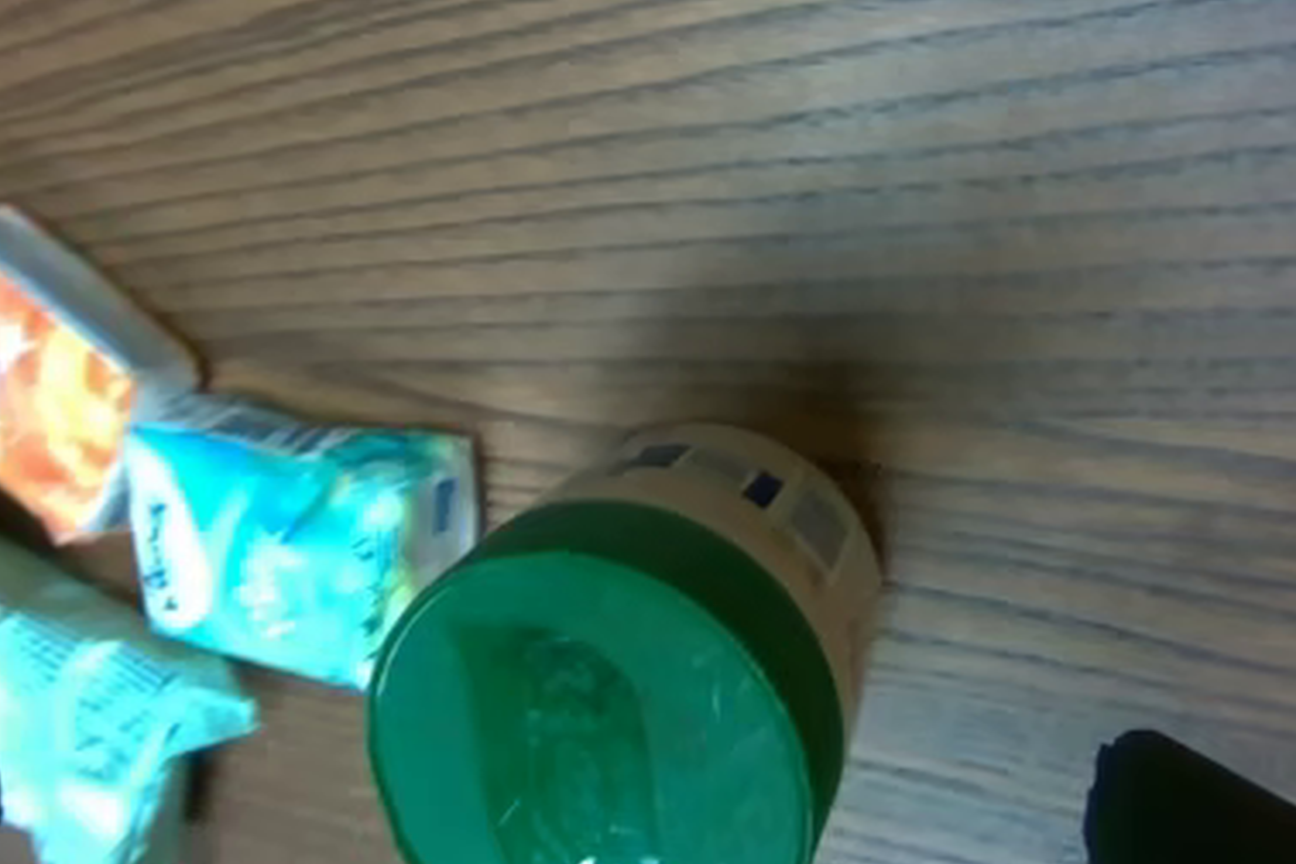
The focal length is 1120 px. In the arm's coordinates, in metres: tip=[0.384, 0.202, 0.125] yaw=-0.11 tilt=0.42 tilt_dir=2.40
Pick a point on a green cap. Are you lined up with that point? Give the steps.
Green cap: pixel (605, 684)
Spot straight below the gripper: (705, 570)
Offset right in the picture: about -0.011 m
Offset up in the picture: about -0.015 m
Picture right, in the arm's axes = (cos(yaw), sin(yaw)) = (cos(-0.11), sin(-0.11)) = (0.994, -0.110)
Picture up, in the arm's axes = (-sin(yaw), cos(yaw)) = (0.110, 0.994)
Move = offset right * picture right + offset up * picture up = -0.011 * (0.994, -0.110) + (-0.015) * (0.110, 0.994) = (-0.013, -0.014) m
Target = tip + move = (0.384, 0.202) + (-0.013, -0.014) = (0.371, 0.188) m
Distance to move = sqrt((-0.013)^2 + (-0.014)^2) = 0.019 m
Lined up (within 0.02 m)? 0.019 < 0.02, so yes
